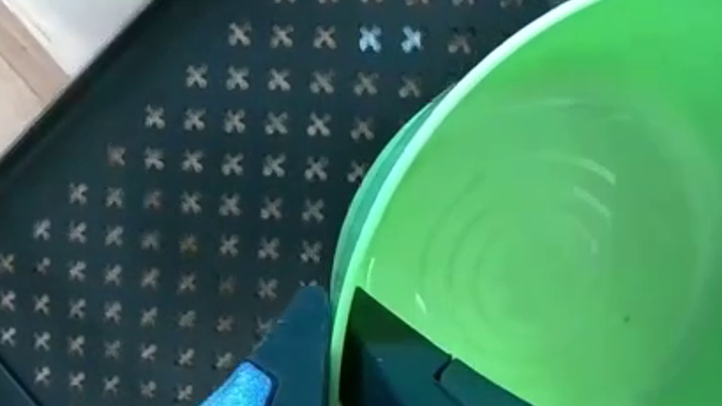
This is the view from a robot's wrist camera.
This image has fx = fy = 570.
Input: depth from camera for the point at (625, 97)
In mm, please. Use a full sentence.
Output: The point at (625, 97) is at a depth of 132 mm.
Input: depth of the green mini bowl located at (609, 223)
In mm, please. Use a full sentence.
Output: From the lens, the green mini bowl located at (609, 223) is about 143 mm away.
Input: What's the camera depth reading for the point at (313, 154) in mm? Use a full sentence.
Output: The camera sees the point at (313, 154) at a depth of 150 mm.
